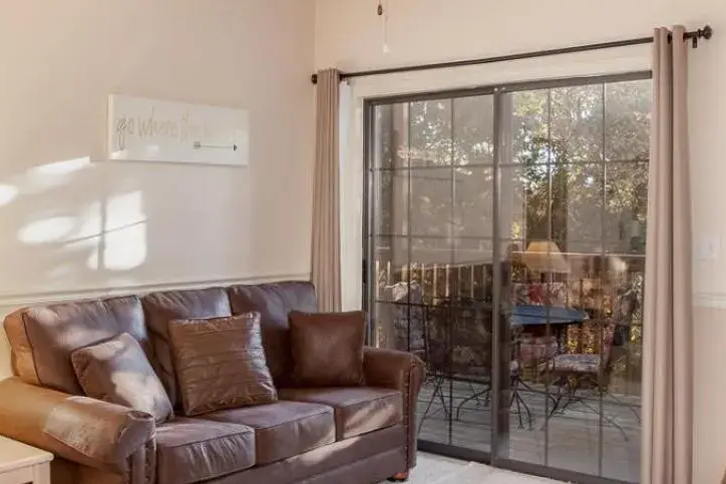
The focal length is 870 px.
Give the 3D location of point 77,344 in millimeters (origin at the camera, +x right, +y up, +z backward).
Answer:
(-1211, -432, -3700)

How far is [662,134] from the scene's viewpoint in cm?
396

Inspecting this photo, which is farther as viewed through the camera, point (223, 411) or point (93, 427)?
point (223, 411)

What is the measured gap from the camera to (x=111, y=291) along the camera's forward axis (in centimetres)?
430

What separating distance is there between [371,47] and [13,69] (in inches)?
82.5

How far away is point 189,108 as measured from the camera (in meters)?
4.59

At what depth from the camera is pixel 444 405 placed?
198 inches

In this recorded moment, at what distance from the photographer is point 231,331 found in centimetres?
411

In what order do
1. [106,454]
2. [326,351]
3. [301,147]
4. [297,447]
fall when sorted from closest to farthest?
1. [106,454]
2. [297,447]
3. [326,351]
4. [301,147]

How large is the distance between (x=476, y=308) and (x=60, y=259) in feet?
7.25

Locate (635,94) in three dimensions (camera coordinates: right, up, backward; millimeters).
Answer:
(1326, 722, -4271)

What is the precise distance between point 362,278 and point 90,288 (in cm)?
170

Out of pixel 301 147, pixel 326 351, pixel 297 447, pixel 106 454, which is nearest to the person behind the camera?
pixel 106 454

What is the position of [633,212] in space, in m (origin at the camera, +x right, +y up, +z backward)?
(1.31, 0.14, -4.28)

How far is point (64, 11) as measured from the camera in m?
4.04

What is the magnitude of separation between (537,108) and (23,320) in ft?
8.91

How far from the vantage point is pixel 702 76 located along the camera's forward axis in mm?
3979

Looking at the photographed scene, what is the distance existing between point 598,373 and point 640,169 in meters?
1.05

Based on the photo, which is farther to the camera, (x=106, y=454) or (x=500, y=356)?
(x=500, y=356)

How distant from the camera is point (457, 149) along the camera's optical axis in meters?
4.90

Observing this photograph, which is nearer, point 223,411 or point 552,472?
point 223,411

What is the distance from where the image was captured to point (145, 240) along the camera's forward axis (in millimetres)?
4457

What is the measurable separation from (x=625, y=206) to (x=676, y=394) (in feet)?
3.02
